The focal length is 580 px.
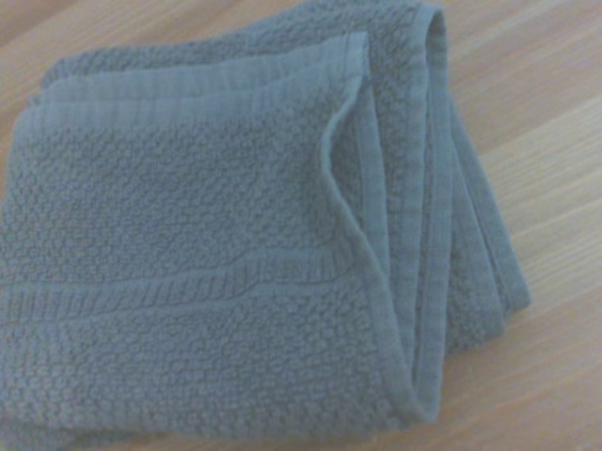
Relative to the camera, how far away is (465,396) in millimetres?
216

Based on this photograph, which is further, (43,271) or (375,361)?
(43,271)

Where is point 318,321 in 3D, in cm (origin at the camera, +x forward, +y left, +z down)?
(19.9, -0.7, 3.2)

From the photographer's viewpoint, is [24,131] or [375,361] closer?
[375,361]

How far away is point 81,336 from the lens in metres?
0.225

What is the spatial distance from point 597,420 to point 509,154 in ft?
0.346

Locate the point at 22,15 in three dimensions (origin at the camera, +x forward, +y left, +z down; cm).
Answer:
(36.0, 17.1, -13.2)

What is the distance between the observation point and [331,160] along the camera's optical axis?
8.73 inches

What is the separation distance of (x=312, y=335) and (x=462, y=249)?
0.213 ft

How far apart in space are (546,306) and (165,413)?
14.5cm

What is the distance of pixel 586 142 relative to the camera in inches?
9.13

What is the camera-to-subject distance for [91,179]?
0.824 ft

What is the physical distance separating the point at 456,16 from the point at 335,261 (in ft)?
0.447

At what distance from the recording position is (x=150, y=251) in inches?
9.29

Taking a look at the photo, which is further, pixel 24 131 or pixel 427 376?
pixel 24 131

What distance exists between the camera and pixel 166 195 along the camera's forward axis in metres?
0.244

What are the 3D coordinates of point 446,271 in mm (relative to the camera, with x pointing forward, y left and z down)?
(209, -53, 16)

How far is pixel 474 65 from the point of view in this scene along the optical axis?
255mm

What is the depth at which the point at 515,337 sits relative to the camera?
21.7 cm

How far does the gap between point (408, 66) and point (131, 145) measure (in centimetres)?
12.2

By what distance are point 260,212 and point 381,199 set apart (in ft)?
0.157
